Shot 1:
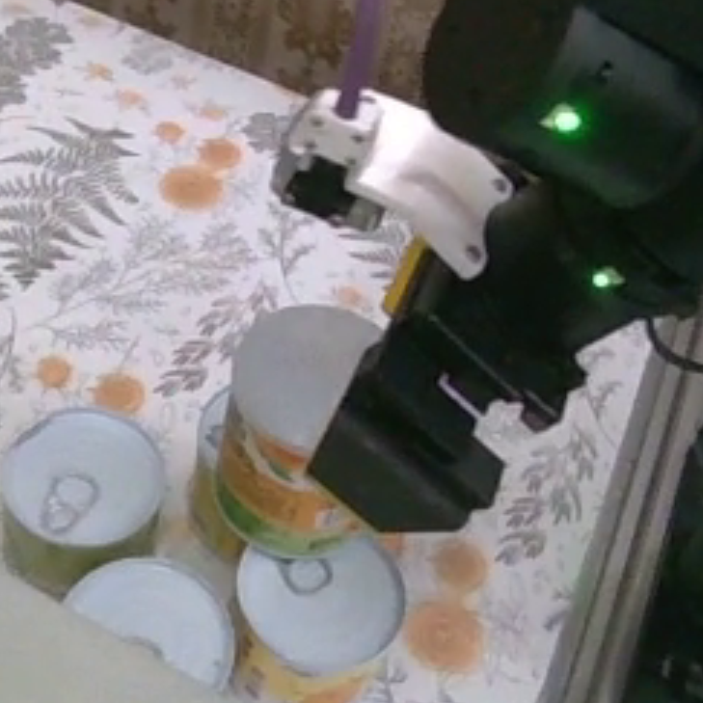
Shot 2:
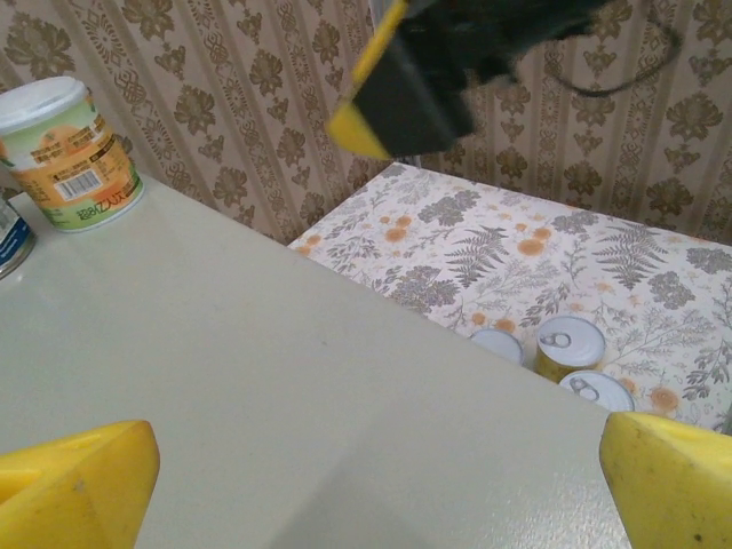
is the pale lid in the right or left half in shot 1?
left
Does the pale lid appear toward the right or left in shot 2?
right
